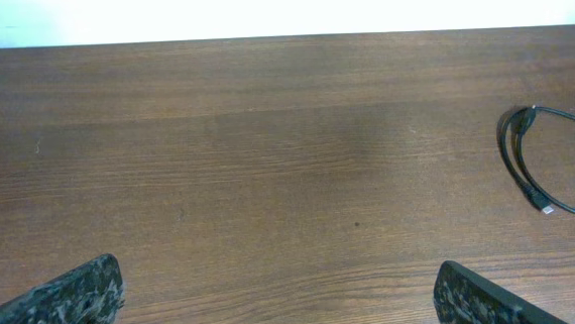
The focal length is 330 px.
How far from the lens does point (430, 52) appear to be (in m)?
0.555

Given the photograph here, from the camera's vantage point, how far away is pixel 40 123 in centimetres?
44.8

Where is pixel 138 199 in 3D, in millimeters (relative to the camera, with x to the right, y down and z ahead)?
(-188, 47, 412)

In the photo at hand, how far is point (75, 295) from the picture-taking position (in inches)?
2.85

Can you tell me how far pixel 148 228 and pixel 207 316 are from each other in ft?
0.413

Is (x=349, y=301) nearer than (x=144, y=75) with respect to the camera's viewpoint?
Yes

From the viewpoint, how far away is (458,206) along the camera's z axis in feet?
1.440

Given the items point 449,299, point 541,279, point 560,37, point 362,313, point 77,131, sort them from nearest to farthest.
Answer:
point 449,299 < point 362,313 < point 541,279 < point 77,131 < point 560,37

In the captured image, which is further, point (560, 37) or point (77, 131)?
point (560, 37)

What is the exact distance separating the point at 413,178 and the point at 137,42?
1.543ft

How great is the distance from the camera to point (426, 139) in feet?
1.577

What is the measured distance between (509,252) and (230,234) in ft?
1.163

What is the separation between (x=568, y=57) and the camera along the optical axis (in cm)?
57.5

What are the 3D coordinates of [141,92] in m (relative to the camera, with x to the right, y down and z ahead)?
(-0.216, -0.103, 0.481)

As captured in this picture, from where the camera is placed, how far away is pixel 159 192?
418 mm

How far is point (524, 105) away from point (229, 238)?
501mm

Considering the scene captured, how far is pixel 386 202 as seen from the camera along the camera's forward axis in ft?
1.423
